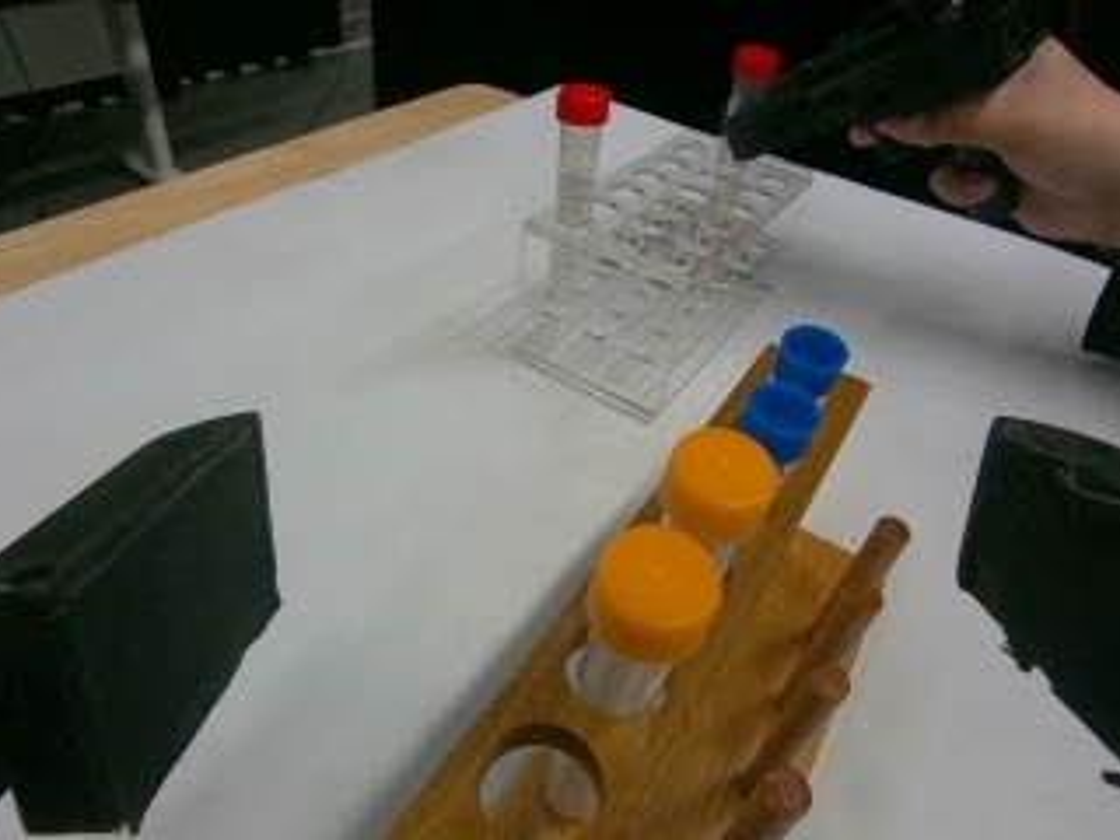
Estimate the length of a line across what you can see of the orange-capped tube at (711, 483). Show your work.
Actual size ~ 2.1 cm
Edge pixels: (672, 451), (761, 524)
Apparent size = sqrt((761 - 672)**2 + (524 - 451)**2) = 115 px
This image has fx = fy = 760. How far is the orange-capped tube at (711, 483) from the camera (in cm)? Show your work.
Depth = focal length * actual size / apparent size = 760 * 2.1 / 115 = 13.9 cm
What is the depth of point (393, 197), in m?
0.49
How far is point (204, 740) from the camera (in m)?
0.22
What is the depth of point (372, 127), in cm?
62.5
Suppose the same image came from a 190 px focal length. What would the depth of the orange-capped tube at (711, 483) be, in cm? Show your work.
Depth = focal length * actual size / apparent size = 190 * 2.1 / 115 = 3.5 cm
